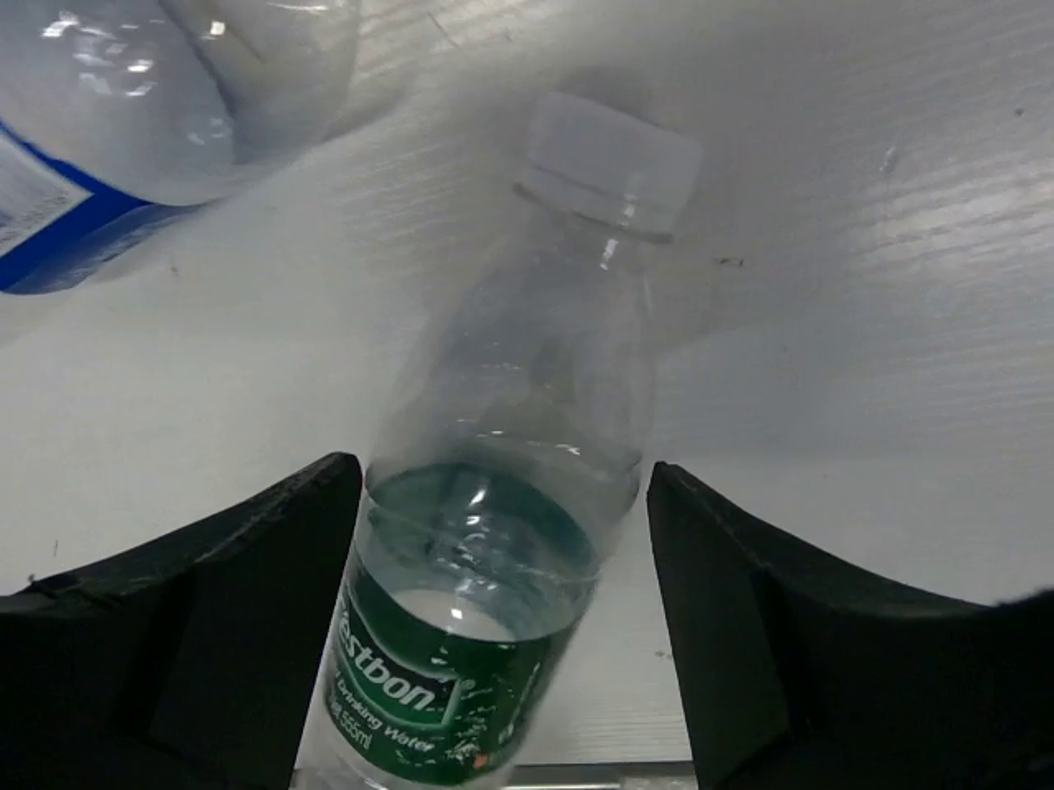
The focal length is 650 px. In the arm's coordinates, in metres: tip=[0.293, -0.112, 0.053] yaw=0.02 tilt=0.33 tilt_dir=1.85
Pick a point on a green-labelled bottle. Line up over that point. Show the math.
Green-labelled bottle: at (478, 659)
Spot straight below the gripper: (500, 473)
Offset right in the picture: about 0.002 m
Offset up in the picture: about -0.012 m
Picture right, in the arm's axes = (cos(yaw), sin(yaw)) = (cos(0.02), sin(0.02)) = (1.000, 0.020)
Picture up, in the arm's axes = (-sin(yaw), cos(yaw)) = (-0.020, 1.000)
Move = offset right * picture right + offset up * picture up = 0.002 * (1.000, 0.020) + (-0.012) * (-0.020, 1.000) = (0.002, -0.012) m
New position = tip + move = (0.293, -0.112) + (0.002, -0.012) = (0.295, -0.124) m
Distance to move = sqrt(0.002^2 + (-0.012)^2) = 0.012 m
Lined up to begin with (within 0.02 m)? 0.012 < 0.02, so yes
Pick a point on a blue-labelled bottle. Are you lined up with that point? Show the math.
Blue-labelled bottle: at (83, 167)
Spot straight below the gripper: (500, 473)
Offset right in the picture: about -0.065 m
Offset up in the picture: about 0.070 m
Picture right, in the arm's axes = (cos(yaw), sin(yaw)) = (cos(0.02), sin(0.02)) = (1.000, 0.020)
Picture up, in the arm's axes = (-sin(yaw), cos(yaw)) = (-0.020, 1.000)
Move = offset right * picture right + offset up * picture up = -0.065 * (1.000, 0.020) + 0.070 * (-0.020, 1.000) = (-0.066, 0.069) m
New position = tip + move = (0.293, -0.112) + (-0.066, 0.069) = (0.227, -0.043) m
Distance to move = sqrt((-0.066)^2 + 0.069^2) = 0.095 m
Lined up (within 0.02 m)? 0.095 >= 0.02, so no
